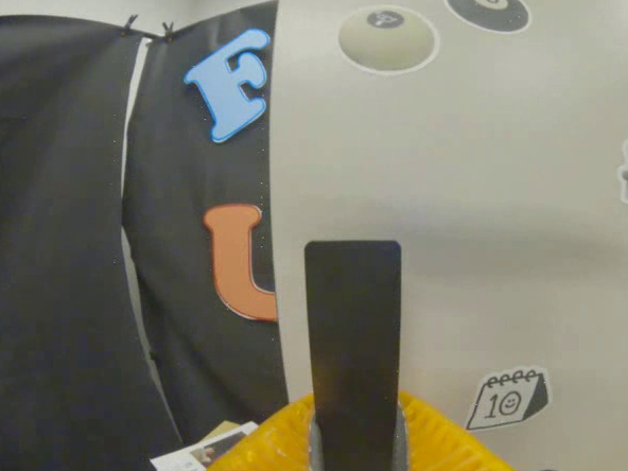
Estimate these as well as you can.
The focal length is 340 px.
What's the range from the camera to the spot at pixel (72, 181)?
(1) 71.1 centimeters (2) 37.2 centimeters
(1) 71.1 centimeters
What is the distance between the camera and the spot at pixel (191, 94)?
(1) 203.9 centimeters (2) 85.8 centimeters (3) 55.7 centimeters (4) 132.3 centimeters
(2) 85.8 centimeters
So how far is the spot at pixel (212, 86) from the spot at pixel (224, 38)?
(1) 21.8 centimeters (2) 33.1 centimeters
(1) 21.8 centimeters
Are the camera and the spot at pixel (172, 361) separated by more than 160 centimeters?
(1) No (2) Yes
(1) No
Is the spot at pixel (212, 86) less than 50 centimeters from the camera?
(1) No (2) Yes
(1) No
